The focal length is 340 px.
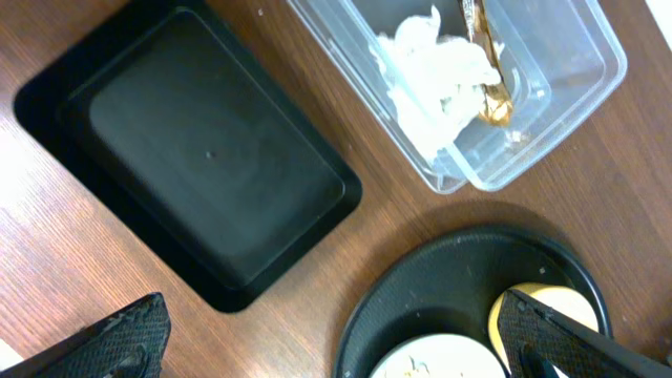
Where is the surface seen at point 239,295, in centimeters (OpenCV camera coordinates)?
(-10.1, 11.0, 35.4)

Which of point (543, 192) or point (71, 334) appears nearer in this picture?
point (71, 334)

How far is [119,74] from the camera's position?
0.327 m

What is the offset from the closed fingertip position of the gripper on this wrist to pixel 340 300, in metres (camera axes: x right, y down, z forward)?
(0.005, 0.091, 0.288)

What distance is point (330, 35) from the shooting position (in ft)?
1.162

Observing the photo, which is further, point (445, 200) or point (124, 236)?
point (445, 200)

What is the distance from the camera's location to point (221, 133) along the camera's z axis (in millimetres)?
347

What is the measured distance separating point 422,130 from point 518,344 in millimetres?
300

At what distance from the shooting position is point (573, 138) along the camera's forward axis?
42.2cm

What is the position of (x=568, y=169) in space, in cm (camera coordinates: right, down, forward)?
(29.0, -2.6, 42.3)

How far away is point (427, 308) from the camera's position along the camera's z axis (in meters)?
0.399

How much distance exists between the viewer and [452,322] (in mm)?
406

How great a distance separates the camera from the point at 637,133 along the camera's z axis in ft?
1.436

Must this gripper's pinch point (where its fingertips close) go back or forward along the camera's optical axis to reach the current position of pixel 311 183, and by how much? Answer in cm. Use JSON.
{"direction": "forward", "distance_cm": 27.2}

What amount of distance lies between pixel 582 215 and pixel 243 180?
1.380ft

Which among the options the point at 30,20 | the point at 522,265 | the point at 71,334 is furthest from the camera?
the point at 522,265

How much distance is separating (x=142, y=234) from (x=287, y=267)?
140mm

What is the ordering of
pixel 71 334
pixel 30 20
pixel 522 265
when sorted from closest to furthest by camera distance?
pixel 30 20, pixel 71 334, pixel 522 265

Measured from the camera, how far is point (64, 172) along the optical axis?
32.5 centimetres

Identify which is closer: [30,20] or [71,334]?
[30,20]

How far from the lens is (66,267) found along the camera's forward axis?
332 millimetres

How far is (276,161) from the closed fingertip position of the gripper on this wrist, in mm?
279

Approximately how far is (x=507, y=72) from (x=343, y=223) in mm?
259

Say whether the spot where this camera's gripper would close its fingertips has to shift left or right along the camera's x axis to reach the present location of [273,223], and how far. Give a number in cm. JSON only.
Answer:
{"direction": "left", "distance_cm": 6.7}

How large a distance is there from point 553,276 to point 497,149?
0.592 ft

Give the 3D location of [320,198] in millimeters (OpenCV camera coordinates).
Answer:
(-18, 10, 371)

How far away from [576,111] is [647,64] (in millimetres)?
233
